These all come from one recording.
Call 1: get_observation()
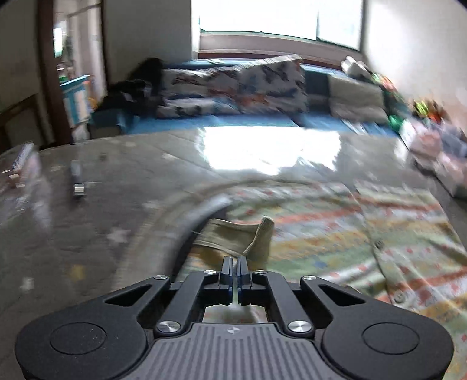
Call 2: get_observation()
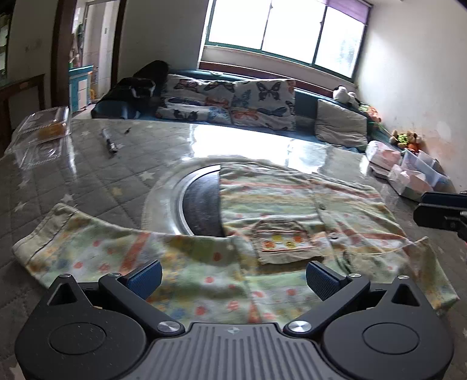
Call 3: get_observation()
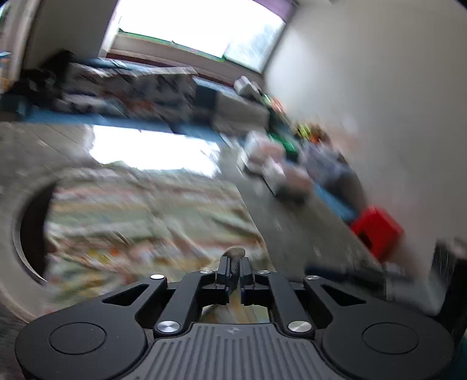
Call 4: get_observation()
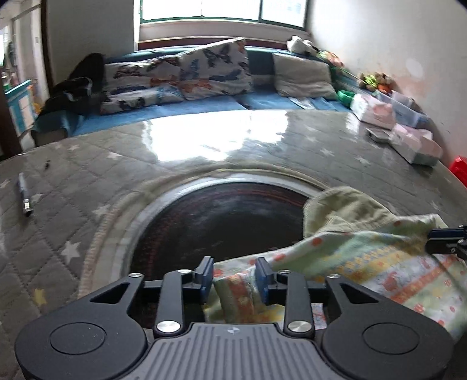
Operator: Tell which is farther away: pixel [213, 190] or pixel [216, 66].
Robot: pixel [216, 66]
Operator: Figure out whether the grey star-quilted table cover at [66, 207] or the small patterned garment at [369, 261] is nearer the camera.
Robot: small patterned garment
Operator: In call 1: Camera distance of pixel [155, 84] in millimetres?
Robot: 1526
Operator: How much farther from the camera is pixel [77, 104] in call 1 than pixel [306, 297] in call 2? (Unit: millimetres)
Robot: 2280
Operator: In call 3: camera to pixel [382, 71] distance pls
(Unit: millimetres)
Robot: 1493
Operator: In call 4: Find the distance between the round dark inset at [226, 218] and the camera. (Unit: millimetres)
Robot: 227
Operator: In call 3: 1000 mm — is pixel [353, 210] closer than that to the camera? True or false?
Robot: False.
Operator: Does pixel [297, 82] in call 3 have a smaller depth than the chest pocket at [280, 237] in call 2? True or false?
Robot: False.
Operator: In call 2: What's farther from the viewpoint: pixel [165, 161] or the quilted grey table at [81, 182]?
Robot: pixel [165, 161]
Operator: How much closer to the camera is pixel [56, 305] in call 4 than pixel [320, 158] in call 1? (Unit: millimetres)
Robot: 227
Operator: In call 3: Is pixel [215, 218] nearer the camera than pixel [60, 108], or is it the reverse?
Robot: pixel [215, 218]
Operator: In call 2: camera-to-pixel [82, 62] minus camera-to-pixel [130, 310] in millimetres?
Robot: 2733
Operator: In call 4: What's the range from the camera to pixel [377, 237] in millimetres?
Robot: 177
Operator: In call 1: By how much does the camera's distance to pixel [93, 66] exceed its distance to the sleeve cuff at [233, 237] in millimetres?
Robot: 2712
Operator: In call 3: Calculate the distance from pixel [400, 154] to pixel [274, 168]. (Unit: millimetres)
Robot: 1500
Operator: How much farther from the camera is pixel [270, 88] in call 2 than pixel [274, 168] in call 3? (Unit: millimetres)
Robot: 1229
